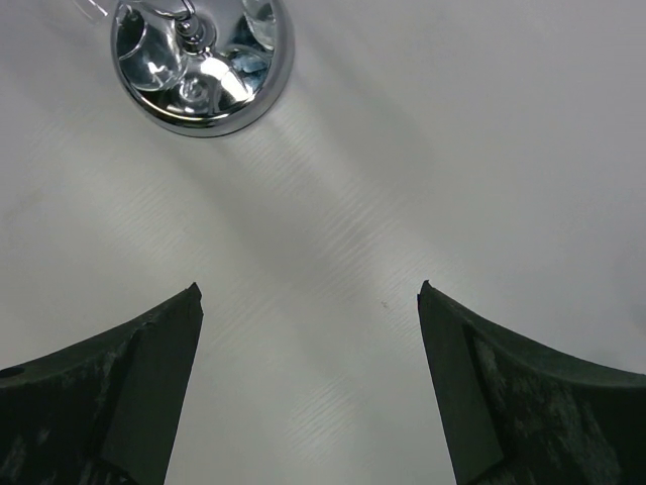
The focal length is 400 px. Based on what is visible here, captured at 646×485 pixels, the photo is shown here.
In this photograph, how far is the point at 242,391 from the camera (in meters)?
0.333

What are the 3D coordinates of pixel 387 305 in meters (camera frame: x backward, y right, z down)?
(-0.326, 0.050, 0.050)

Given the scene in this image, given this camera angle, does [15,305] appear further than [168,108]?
Yes

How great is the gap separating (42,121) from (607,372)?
16.36 inches

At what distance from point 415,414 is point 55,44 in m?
0.436

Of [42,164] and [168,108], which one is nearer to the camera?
[168,108]

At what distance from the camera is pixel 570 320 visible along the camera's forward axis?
0.320 metres

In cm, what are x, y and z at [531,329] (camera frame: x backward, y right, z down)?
(-32.2, 16.8, 7.0)

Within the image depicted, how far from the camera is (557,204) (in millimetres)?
319

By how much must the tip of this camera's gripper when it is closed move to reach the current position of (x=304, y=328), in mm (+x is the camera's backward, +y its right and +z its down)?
(-180, -12, 50)

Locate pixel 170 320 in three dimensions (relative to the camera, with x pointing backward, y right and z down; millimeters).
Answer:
(-121, -48, 23)

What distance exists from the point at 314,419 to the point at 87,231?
250 mm

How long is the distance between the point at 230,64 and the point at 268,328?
216 mm

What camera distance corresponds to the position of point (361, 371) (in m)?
0.328

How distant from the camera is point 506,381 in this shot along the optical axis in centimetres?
7.6

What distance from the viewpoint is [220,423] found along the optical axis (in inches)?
13.15

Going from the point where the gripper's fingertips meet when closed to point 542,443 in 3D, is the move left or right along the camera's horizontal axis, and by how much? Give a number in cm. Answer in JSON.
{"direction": "right", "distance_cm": 4.1}

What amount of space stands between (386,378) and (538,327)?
131mm

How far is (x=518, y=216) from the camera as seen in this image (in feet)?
1.052

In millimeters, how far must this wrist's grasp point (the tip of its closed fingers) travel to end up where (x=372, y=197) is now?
191

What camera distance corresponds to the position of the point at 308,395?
33.0cm

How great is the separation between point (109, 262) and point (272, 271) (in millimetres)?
140

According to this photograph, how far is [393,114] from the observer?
323 mm

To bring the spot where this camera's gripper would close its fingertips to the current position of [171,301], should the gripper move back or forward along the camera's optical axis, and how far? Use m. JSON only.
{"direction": "back", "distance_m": 0.020}
